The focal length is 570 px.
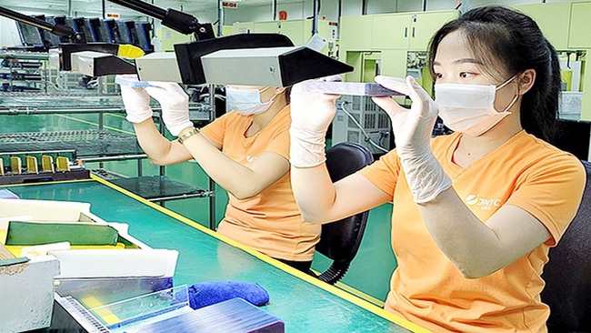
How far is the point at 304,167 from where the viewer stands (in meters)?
1.44

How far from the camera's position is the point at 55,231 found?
1.21 m

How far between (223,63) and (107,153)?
2.85m

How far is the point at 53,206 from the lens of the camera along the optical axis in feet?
4.54

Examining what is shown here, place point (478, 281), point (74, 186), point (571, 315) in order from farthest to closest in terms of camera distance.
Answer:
point (74, 186) → point (571, 315) → point (478, 281)

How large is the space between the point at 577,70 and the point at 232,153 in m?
4.97

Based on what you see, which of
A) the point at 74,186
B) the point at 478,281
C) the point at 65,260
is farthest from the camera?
the point at 74,186

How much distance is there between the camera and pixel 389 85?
95 cm

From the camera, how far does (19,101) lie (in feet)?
11.8

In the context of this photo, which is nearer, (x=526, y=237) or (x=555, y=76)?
(x=526, y=237)

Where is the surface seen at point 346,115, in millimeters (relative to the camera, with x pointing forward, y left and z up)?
(6473, -585, 585)

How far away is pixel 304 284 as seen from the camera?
1.28 metres

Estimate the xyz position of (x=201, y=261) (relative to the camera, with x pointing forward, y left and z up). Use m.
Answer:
(1.44, 0.24, -0.24)

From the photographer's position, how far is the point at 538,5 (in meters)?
5.14

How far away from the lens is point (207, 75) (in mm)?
928

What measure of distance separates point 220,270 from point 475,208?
613 millimetres

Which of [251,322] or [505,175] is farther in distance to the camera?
[505,175]

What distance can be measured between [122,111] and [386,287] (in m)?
1.93

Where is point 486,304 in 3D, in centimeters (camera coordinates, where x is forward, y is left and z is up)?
(118, -40, -29)

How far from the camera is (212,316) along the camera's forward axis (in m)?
0.80

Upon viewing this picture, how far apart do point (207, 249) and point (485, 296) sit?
724 mm

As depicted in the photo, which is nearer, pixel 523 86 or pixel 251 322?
pixel 251 322

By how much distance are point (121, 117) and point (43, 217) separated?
29.9 feet
